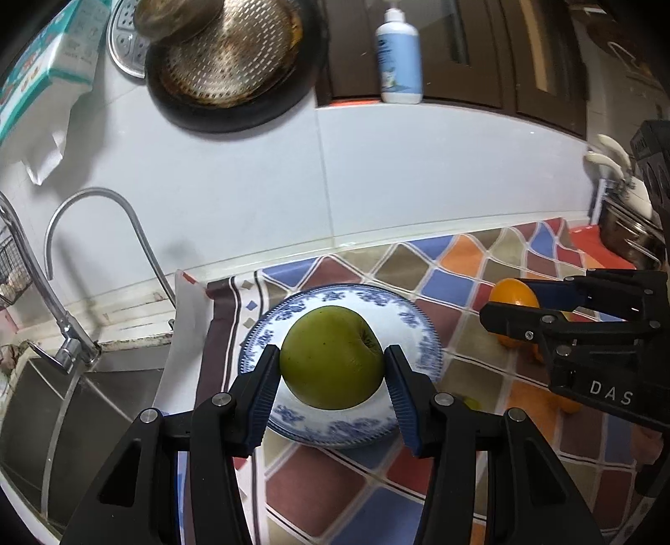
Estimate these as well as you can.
### Find the real distance, not the image one, between pixel [269, 307] and pixel [116, 308].
a: 1.97 meters b: 0.58 meters c: 1.07 meters d: 0.32 meters
d: 0.32 meters

### What's the distance from my viewpoint to pixel [296, 170]?
a: 0.31 meters b: 0.21 meters c: 0.44 meters
a: 0.31 meters

### How far does pixel [436, 103] sit from pixel [359, 287]?
a: 0.18 meters b: 0.33 meters
b: 0.33 meters

### I need to know which of pixel [124, 342] and pixel [427, 103] is farther from the camera.
a: pixel [124, 342] b: pixel [427, 103]
a: pixel [124, 342]

### In three-dimensional space, how far apart are pixel [124, 342] and pixel [427, 103]?
a: 0.62 meters b: 1.36 meters
a: 0.62 meters

### Work out how far pixel [116, 308] is from the camera's viewpoint.
a: 0.74 meters b: 0.51 meters c: 0.36 meters
c: 0.36 meters

### What's the distance to pixel [436, 103] from the camera position?
a: 0.21 meters b: 0.32 meters
b: 0.32 meters

### In this picture, how far from the camera is pixel [269, 307]?
a: 0.72 meters b: 0.35 meters c: 1.46 meters d: 0.17 meters
b: 0.35 meters

